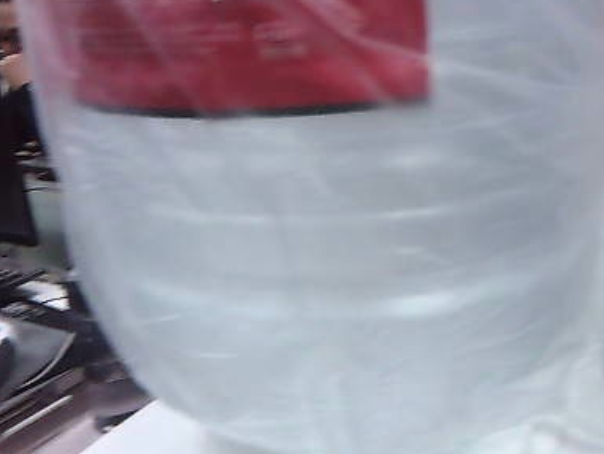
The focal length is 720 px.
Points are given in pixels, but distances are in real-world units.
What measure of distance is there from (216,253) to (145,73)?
68mm

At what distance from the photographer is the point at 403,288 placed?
26.7 centimetres

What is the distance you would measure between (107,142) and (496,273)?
15.5 centimetres

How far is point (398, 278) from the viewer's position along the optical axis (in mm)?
265

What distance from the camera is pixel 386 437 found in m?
0.31

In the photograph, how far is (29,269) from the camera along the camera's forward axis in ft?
3.65

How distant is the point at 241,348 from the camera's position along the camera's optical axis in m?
0.29

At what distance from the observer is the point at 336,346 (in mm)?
279

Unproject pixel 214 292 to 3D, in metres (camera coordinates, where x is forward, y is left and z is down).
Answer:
(0.284, 0.033, 0.026)

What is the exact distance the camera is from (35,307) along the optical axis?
1.00m

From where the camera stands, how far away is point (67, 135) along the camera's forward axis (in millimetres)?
293

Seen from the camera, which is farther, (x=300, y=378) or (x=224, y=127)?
(x=300, y=378)

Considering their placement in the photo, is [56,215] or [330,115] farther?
[56,215]

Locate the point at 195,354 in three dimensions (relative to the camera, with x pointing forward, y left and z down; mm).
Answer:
(298, 43, 52)

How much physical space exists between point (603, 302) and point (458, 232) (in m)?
0.27

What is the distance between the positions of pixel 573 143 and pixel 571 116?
0.037 ft
